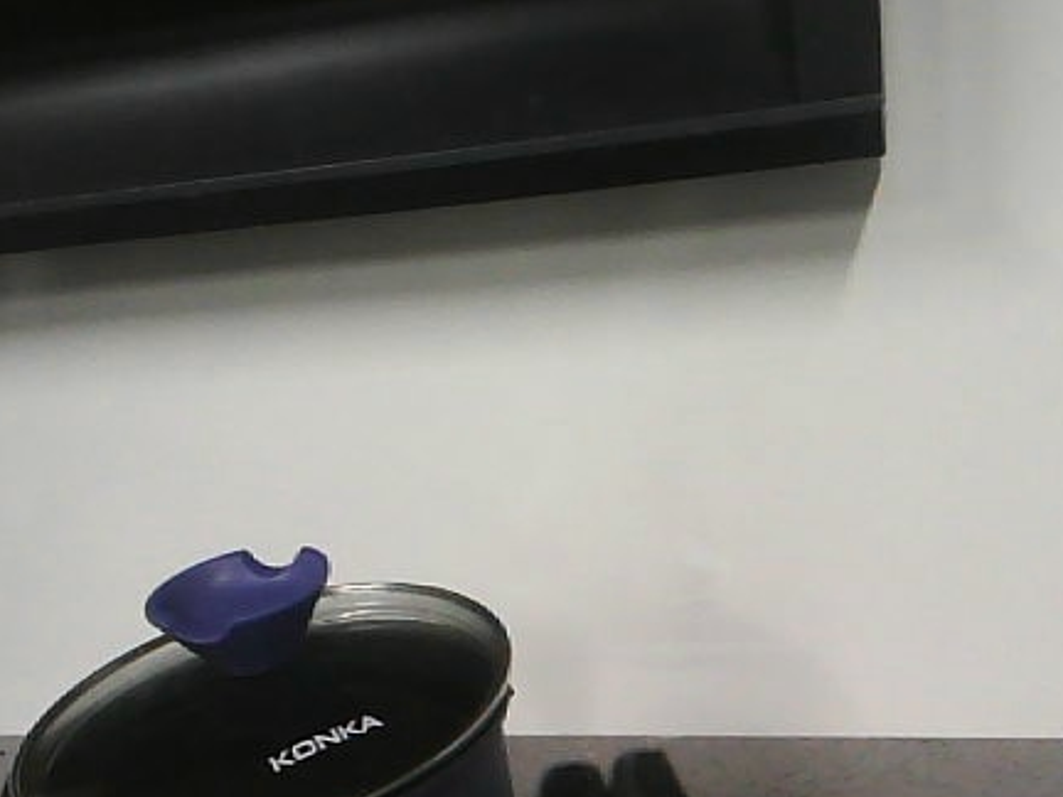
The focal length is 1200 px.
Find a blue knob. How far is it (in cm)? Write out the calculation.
Pixel: (239, 611)
Endpoints: (151, 619), (311, 608)
Size in the image = √((311 − 151)² + (619 − 608)²) = 160 px
Real size ≈ 5.5 cm
Distance from the camera = focal length × real size / size in the image = 1200 × 5.5 / 160 = 41.2 cm
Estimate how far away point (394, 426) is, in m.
0.663
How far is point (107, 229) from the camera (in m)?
0.596
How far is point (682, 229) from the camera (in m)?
0.596
